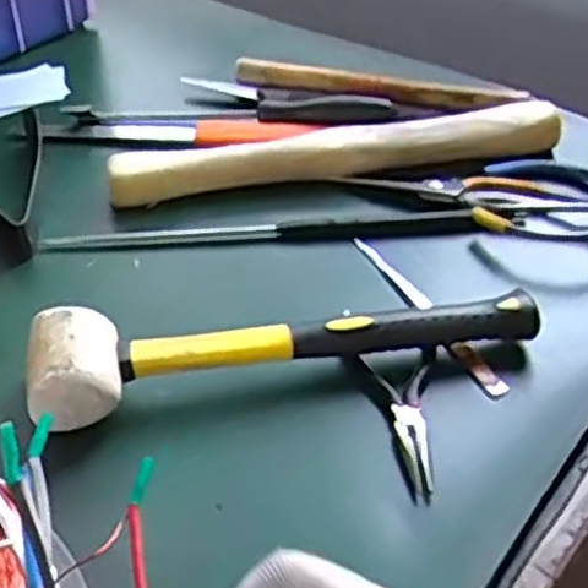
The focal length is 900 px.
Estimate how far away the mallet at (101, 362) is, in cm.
51.4
